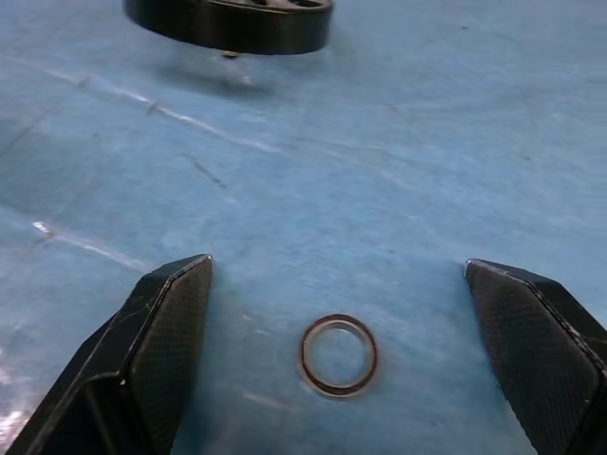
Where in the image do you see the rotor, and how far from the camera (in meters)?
(228,24), 0.129 meters

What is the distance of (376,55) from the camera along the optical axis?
0.17 meters

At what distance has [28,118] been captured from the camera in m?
0.14

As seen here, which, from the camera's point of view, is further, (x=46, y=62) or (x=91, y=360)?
(x=46, y=62)

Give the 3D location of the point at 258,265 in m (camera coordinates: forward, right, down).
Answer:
(0.110, -0.012, 0.010)

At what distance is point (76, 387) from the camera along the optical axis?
5.7 cm

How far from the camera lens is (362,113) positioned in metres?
0.15

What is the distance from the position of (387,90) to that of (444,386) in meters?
0.12

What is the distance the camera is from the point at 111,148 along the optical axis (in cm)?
13.3

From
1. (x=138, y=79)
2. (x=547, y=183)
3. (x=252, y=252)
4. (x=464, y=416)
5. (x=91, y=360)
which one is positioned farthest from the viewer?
(x=138, y=79)

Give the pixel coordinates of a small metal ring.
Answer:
(338, 355)

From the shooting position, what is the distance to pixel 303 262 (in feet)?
0.36

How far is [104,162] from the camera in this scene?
129 mm

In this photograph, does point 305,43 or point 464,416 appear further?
point 305,43

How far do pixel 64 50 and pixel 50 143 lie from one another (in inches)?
2.44

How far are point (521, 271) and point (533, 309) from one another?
0.01 m

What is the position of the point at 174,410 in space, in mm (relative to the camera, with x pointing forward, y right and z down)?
(73, -25, 35)

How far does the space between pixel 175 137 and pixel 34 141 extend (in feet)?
0.17

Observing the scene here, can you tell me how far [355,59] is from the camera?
0.17 metres
